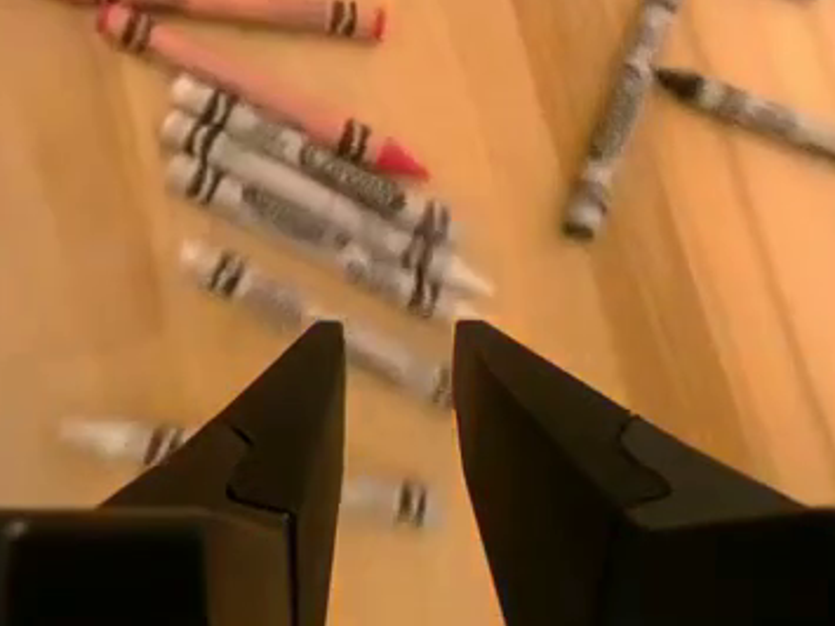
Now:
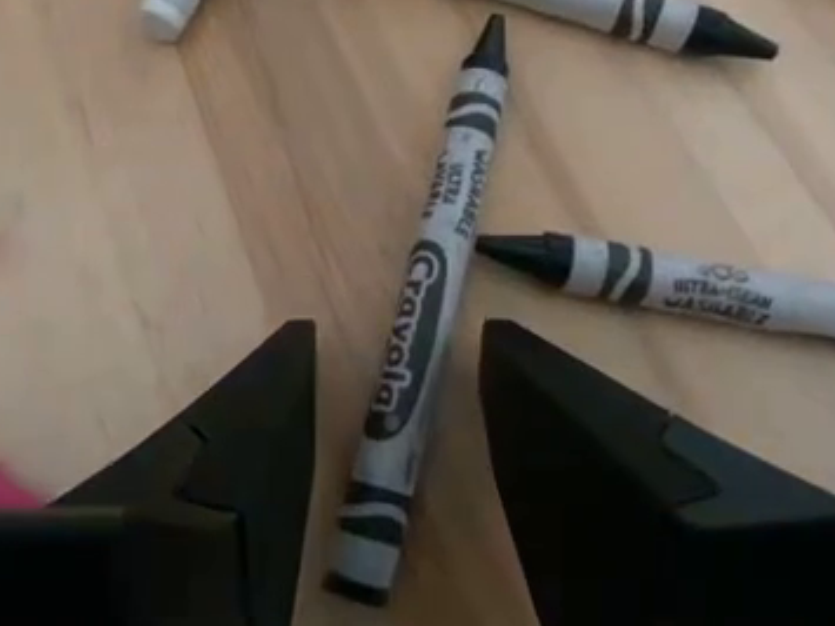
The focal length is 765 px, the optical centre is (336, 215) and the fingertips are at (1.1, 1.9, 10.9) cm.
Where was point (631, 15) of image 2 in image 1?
out of view
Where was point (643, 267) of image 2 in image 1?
[738, 97]
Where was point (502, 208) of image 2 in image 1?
[669, 56]
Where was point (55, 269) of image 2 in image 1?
[423, 49]
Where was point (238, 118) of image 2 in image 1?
out of view
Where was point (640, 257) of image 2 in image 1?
[738, 92]
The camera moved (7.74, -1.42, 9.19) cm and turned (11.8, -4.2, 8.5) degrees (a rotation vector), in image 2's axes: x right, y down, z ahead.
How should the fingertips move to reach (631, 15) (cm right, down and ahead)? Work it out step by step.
Match in image 1: out of view, so can't triangulate
Estimated depth ≈ 12.6 cm
Right of the camera = (x - centre x) * depth / focal length = (631 - 336) * 12.6 / 765 = 4.9 cm
Down from the camera = (y - centre y) * depth / focal length = (15 - 215) * 12.6 / 765 = -3.3 cm
Offset = (right, down, depth) - fingertips = (4.9, -3.3, 12.6) - (1.1, 1.9, 10.9) = (3.8, -5.2, 1.7) cm
If I closed now, would that point be between the fingertips? no
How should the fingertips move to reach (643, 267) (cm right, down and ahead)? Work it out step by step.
Match in image 1: (738, 97)
Lens distortion: small
With the camera's turn undone = (738, 97) rotated by (-11.8, 4.2, -8.5) degrees = (793, 190)
Shift in x = 793 - 643 = 150 px
Pixels from centre = 793 - 336 = 457 px
Depth = (focal length * move right - pixels from centre * move ahead) / shift = (765 * 7.74 - 457 * 9.19) / 150 = (5921.1 - 4199.83) / 150 = 1721.27 / 150 = 11.5 cm
Right of the camera = (x - centre x) * depth / focal length = (643 - 336) * 11.5 / 765 = 4.6 cm
Down from the camera = (y - centre y) * depth / focal length = (267 - 215) * 11.5 / 765 = 0.8 cm
Offset = (right, down, depth) - fingertips = (4.6, 0.8, 11.5) - (1.1, 1.9, 10.9) = (3.5, -1.1, 0.6) cm
If I closed now, would that point be between the fingertips? maybe
